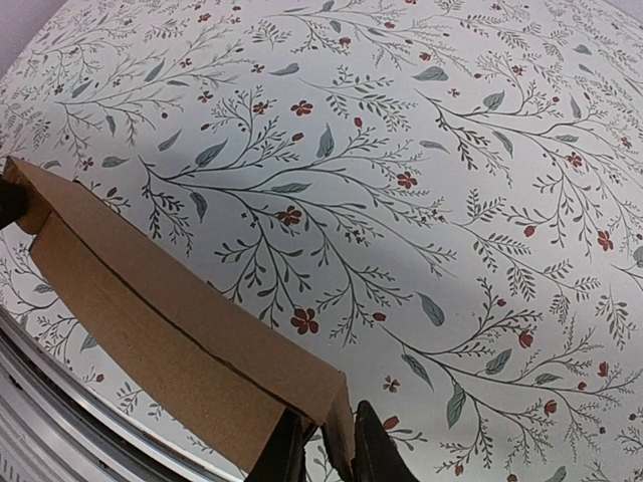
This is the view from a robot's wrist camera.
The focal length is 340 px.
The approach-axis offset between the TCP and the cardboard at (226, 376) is 21 mm.
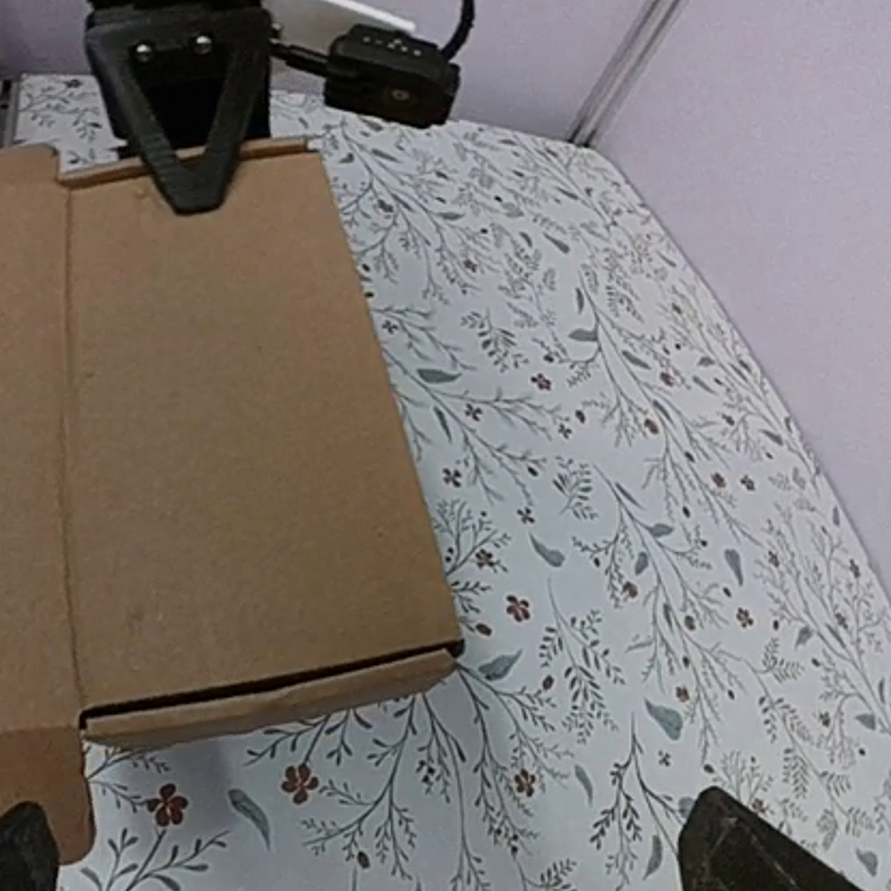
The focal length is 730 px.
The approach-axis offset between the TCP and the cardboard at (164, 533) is 90 mm.
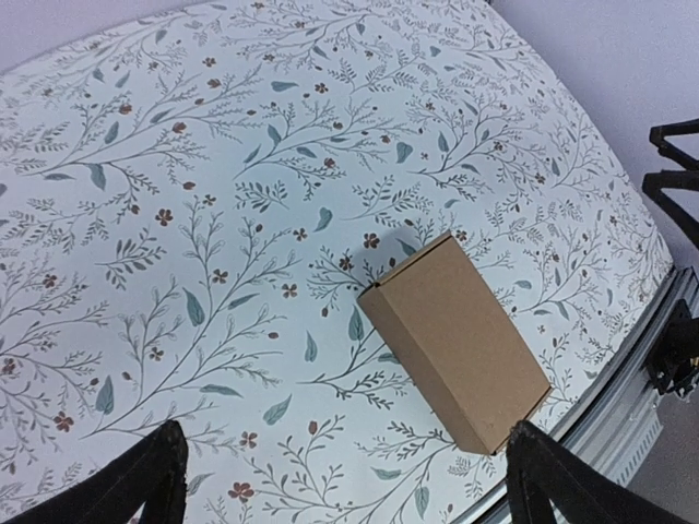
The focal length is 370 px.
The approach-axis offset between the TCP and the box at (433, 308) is 188 mm.
